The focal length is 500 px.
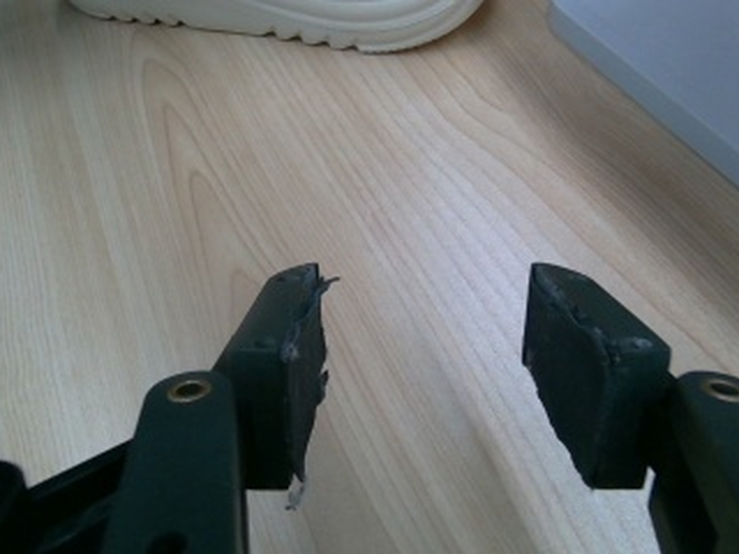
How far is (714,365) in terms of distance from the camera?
15.3 cm

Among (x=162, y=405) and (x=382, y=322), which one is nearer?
(x=162, y=405)

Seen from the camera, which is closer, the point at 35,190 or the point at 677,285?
the point at 677,285

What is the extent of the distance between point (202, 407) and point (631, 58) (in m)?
0.21

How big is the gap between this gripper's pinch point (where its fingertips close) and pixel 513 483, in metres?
0.07

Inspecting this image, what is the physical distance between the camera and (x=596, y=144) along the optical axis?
0.20 m

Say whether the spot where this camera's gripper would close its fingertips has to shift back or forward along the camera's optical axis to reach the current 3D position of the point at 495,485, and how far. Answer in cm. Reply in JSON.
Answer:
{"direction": "forward", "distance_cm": 3.9}

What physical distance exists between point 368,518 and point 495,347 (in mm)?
68

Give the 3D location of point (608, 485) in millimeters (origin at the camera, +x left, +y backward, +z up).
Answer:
(-37, -76, -32)

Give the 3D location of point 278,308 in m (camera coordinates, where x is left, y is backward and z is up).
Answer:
(0.015, -0.083, -0.005)

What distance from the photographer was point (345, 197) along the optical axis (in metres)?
0.21

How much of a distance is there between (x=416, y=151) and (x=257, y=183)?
7.0 centimetres

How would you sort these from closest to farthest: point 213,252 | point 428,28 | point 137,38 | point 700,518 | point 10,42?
point 700,518, point 213,252, point 428,28, point 137,38, point 10,42

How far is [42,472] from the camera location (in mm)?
181

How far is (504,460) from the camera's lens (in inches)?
6.03

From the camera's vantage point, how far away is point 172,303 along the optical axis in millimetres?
201

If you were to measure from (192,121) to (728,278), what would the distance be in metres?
0.23

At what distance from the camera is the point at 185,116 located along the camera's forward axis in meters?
0.24

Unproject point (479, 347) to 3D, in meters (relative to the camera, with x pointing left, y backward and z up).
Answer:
(-0.037, -0.170, -0.024)

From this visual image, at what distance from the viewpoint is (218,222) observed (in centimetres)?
21.4

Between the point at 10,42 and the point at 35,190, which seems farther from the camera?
the point at 10,42

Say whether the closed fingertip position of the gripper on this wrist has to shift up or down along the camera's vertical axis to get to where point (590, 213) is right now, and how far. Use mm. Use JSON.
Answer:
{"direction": "up", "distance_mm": 30}

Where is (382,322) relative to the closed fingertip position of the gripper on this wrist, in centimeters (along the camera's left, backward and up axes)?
(0.8, -6.9, -1.0)

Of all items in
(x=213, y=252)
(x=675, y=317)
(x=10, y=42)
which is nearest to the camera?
(x=675, y=317)

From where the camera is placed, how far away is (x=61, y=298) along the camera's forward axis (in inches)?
8.37

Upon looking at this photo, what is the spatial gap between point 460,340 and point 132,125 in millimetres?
193

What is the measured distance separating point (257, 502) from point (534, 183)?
151 mm
